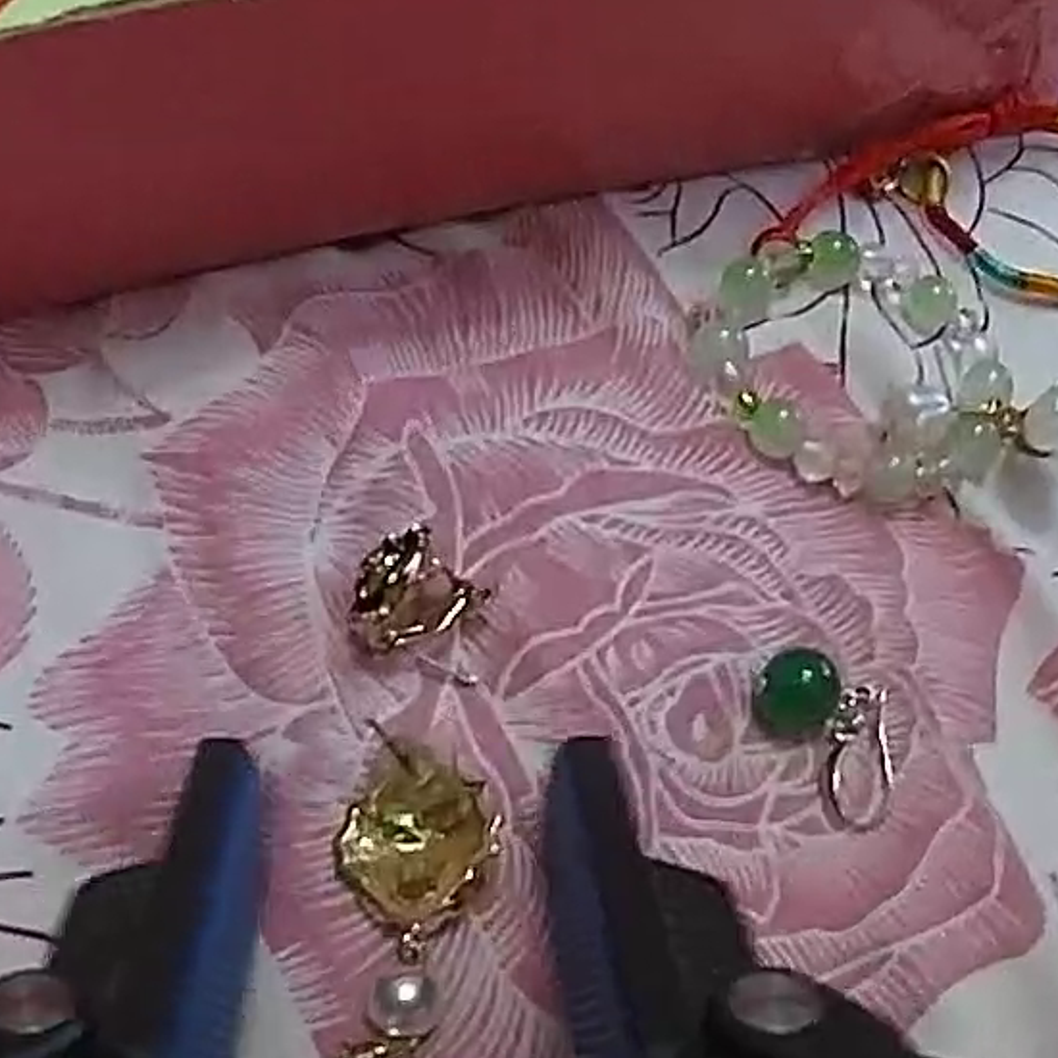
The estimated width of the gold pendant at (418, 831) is 1.5 cm.
